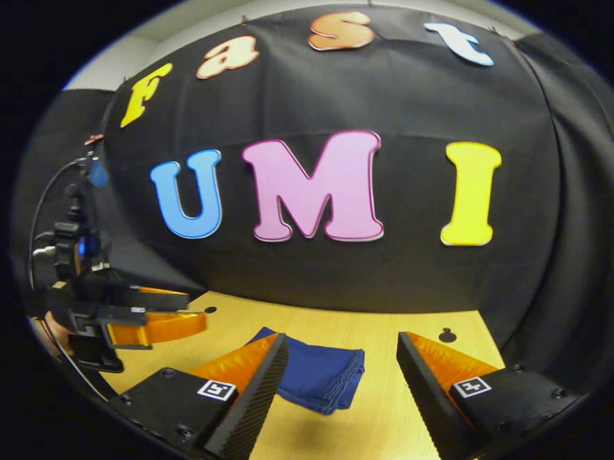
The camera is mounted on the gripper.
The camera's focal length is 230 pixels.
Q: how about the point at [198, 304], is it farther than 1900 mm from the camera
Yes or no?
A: No
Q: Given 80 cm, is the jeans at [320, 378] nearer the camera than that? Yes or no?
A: Yes
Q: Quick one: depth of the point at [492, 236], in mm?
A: 481
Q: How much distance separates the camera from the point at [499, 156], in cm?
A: 41.5
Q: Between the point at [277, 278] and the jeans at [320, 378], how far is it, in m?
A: 0.388
